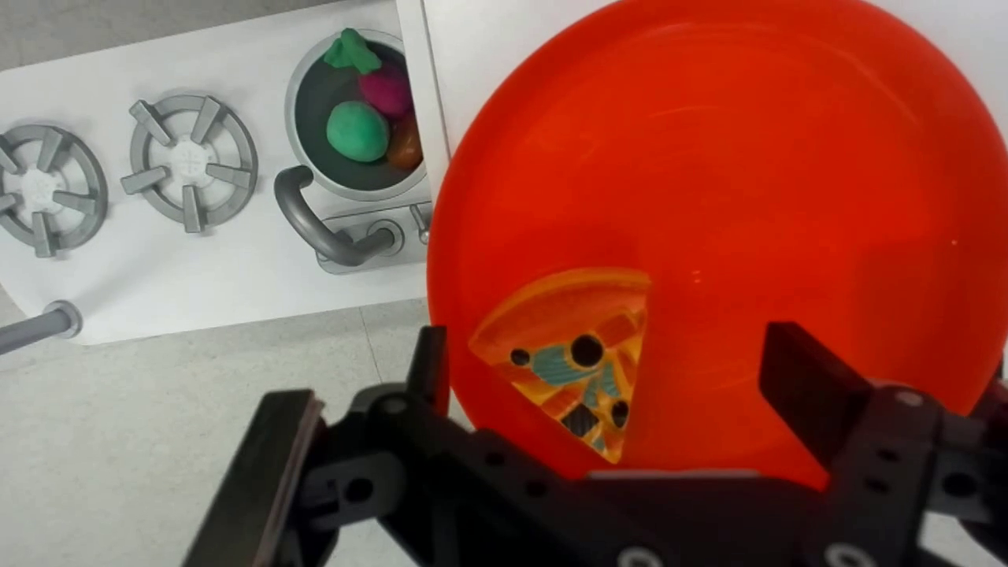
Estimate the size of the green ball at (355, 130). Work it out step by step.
True size ≈ 6.5 cm
Edge pixels: (326, 125), (388, 137)
Size in the image = √((388 − 326)² + (137 − 125)²) = 63 px
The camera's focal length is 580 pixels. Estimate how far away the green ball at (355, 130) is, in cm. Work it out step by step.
Depth = focal length × true size ÷ size in the image = 580 × 6.5 ÷ 63 = 59.8 cm
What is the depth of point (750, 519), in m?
0.086
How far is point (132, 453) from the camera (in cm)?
119.2
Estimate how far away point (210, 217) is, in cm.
60.4
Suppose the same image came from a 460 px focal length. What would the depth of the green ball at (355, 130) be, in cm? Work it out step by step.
Depth = focal length × true size ÷ size in the image = 460 × 6.5 ÷ 63 = 47.5 cm
